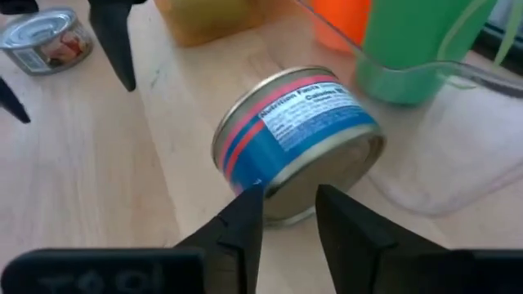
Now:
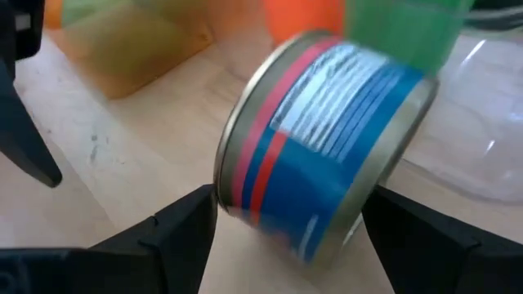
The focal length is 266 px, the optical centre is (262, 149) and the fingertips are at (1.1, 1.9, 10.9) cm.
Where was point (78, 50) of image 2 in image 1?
[165, 4]
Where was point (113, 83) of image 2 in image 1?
[181, 36]
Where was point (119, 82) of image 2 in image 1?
[185, 37]
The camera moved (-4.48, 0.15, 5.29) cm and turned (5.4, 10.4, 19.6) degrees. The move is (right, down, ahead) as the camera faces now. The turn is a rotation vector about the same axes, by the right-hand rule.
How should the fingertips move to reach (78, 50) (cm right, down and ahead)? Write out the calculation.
In image 1: (165, 4)
Lens distortion: small
With the camera's turn undone = (165, 4) rotated by (-5.4, -10.4, -19.6) degrees = (69, 73)
Parallax in y = 73 - 50 = 23 px
Pixels from centre = 73 - 149 = -76 px
Depth = (focal length × move down - pixels from centre × move ahead) / parallax = (266 × 0.15 - (-76) × 5.29) / 23 = (39.9 - (-402.04)) / 23 = 441.94 / 23 = 19.2 cm
Right of the camera = (x - centre x) × depth / focal length = (78 - 262) × 19.2 / 266 = -13.3 cm
Down from the camera = (y - centre y) × depth / focal length = (50 - 149) × 19.2 / 266 = -7.1 cm
Offset = (right, down, depth) - fingertips = (-13.3, -7.1, 19.2) - (1.1, 1.9, 10.9) = (-14.4, -9.0, 8.3) cm
Is that point where the fingertips would close? no
